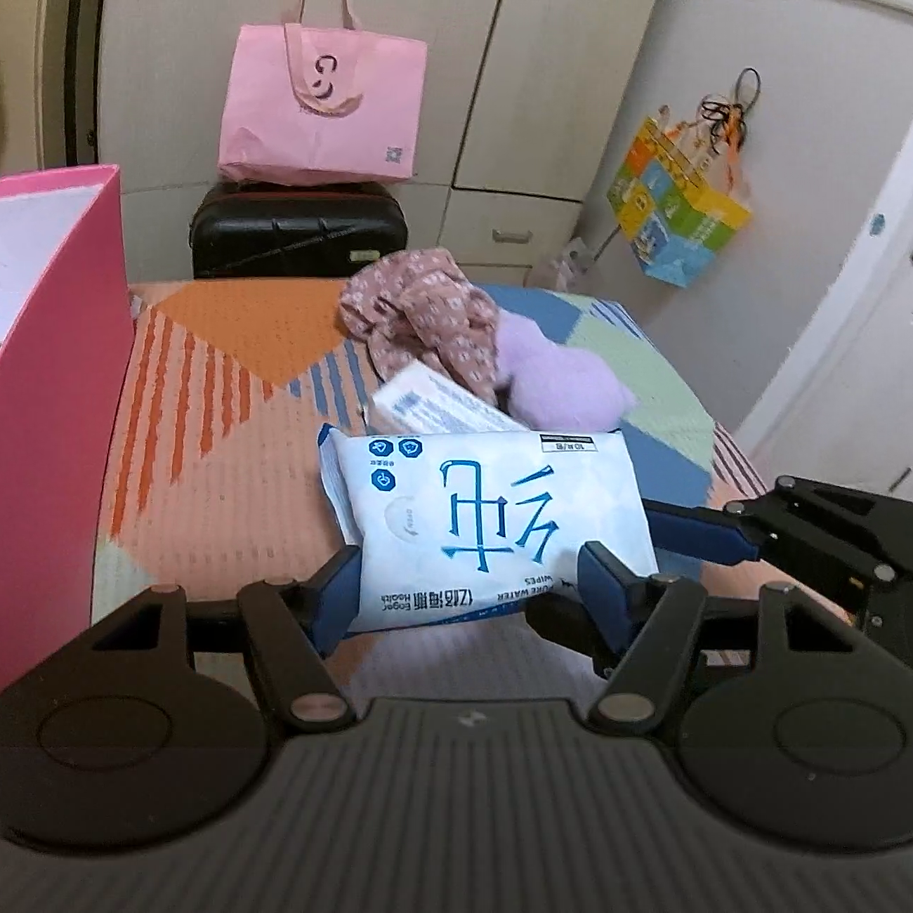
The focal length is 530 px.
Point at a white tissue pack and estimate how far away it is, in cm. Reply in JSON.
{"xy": [461, 524], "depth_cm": 15.7}
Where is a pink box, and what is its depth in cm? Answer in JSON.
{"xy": [39, 303], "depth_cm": 12.2}
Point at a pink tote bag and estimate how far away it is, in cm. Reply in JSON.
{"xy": [320, 106], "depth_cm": 67.5}
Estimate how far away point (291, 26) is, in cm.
60.5
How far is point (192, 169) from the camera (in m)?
0.75
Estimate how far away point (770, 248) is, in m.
0.69
